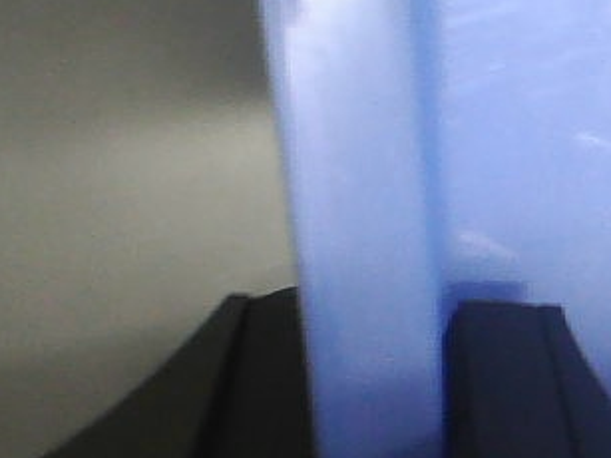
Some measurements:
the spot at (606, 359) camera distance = 13cm.
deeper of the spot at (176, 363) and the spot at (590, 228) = The spot at (590, 228).
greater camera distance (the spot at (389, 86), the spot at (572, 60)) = The spot at (572, 60).
